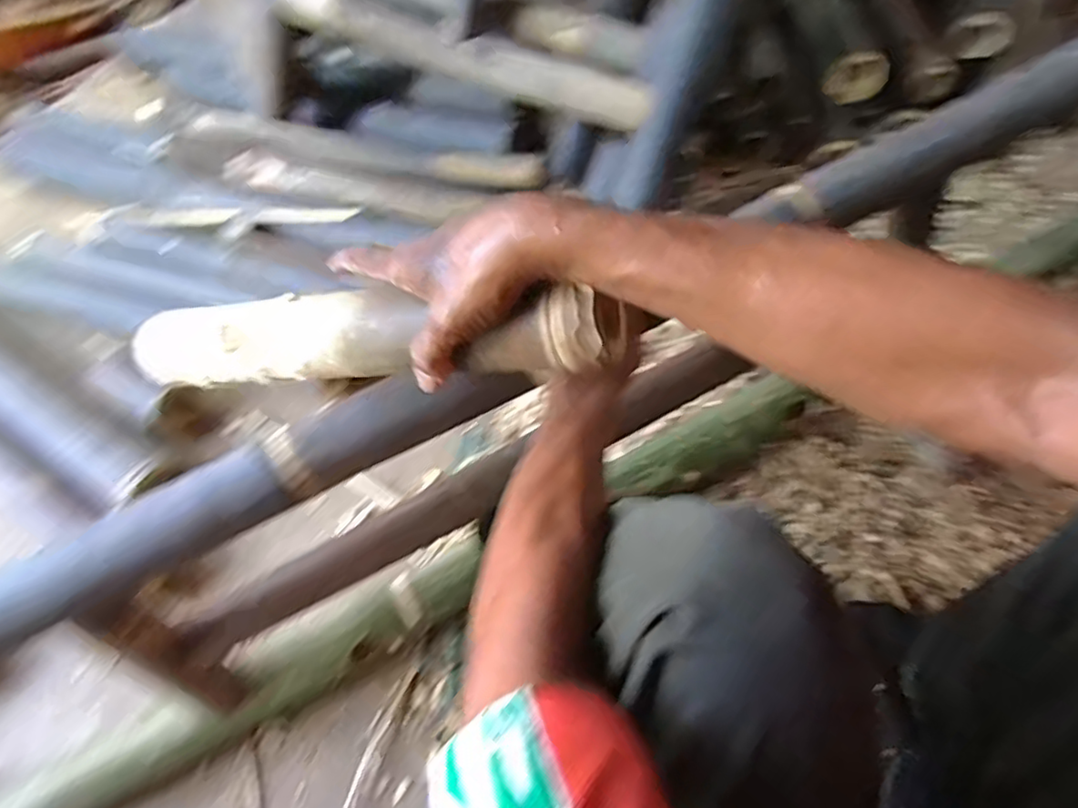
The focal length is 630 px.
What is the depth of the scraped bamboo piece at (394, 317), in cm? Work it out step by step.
Edge pixels: (132, 346), (628, 330)
Real size: about 34.6 cm
Size in pixels = sqrt((628 - 132)^2 + (346 - 330)^2) = 496 px
Depth = focal length * real size / size in pixels = 630 * 34.6 / 496 = 43.9 cm
